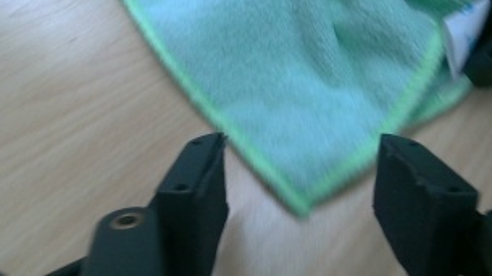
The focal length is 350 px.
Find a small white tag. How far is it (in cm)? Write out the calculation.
Location: (465, 23)
Edges: (443, 23), (476, 40)
Span in the image = √((476 − 443)² + (40 − 23)²) = 37 px
Physical span ≈ 1.6 cm
Depth = focal length × physical span ÷ span in the image = 350 × 1.6 ÷ 37 = 15.1 cm
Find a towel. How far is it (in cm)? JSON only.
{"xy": [300, 54], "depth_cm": 15.7}
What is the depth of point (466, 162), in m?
0.141
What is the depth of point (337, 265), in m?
0.120
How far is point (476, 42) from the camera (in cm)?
14.9
